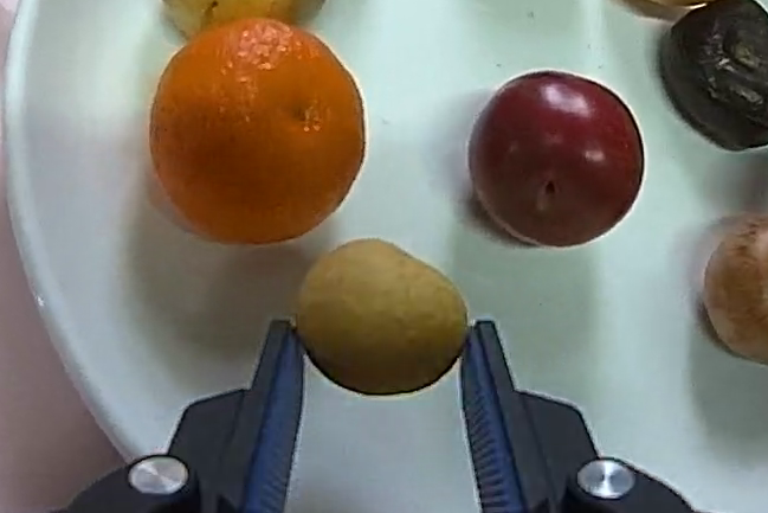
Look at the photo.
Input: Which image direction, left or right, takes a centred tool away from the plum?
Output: left
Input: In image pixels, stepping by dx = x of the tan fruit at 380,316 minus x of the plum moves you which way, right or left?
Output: left
